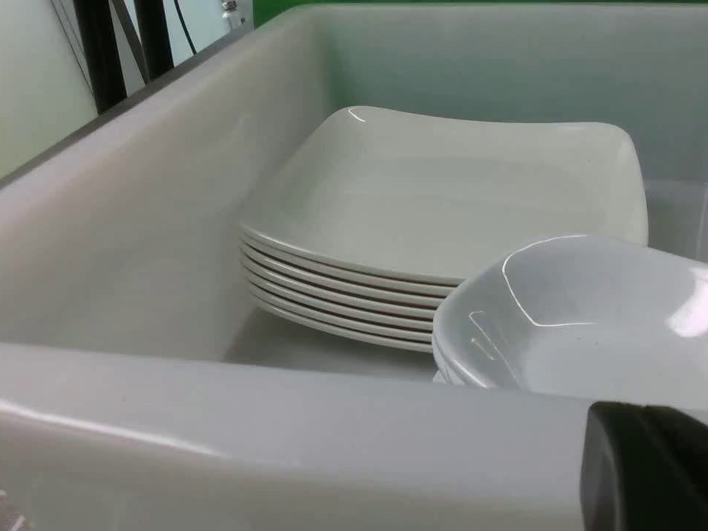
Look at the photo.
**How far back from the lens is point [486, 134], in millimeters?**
Approximately 511 millimeters.

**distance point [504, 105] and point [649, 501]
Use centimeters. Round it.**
About 53 centimeters, straight-line.

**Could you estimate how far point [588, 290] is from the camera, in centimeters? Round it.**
Close to 27 centimeters.

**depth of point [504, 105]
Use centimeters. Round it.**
That's 58 centimeters.

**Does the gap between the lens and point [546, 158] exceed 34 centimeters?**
Yep.

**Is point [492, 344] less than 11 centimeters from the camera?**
Nope.

